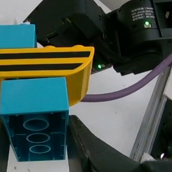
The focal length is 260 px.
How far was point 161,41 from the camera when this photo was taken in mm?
287

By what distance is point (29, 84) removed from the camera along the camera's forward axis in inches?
4.67

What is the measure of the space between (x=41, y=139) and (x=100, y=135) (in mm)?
451

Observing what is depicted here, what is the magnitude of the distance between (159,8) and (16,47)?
0.726 feet

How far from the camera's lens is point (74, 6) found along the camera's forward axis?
26.1cm

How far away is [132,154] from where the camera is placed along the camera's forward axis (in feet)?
1.986

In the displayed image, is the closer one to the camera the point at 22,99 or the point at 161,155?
the point at 22,99

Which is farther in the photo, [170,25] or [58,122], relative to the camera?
[170,25]

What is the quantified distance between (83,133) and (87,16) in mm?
179

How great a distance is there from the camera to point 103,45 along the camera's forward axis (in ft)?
0.975

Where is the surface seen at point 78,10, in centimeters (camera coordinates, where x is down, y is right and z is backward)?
(-7.5, -0.8, -25.8)

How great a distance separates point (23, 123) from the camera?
0.120 m

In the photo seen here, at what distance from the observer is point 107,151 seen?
90 mm

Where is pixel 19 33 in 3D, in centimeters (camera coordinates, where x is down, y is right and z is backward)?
(-2.9, -3.7, -13.8)

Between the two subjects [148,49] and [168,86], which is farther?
[168,86]

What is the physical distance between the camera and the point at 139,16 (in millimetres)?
298

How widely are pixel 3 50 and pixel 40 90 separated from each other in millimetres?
33

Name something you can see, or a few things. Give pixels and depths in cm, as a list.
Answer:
- teal lego (34, 128): 12.6 cm
